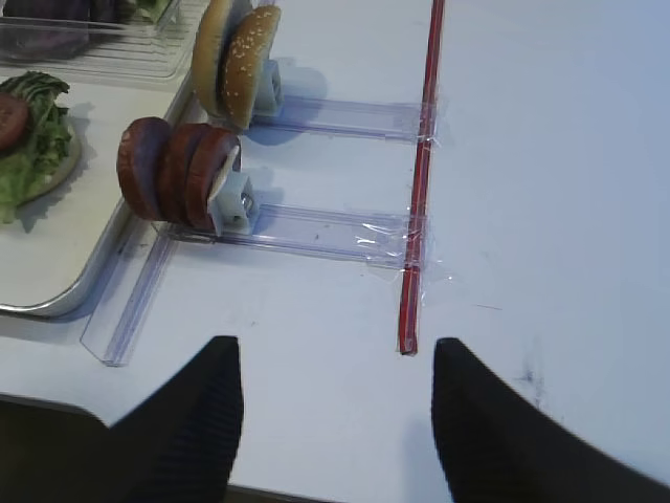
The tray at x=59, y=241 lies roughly 295 mm from the fingertips.
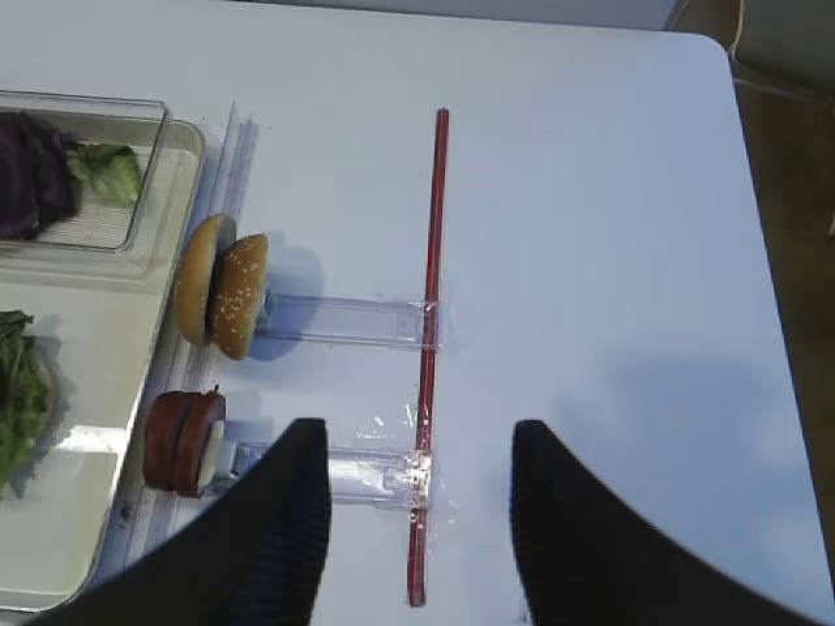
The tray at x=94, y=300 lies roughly 434 mm from the fingertips.
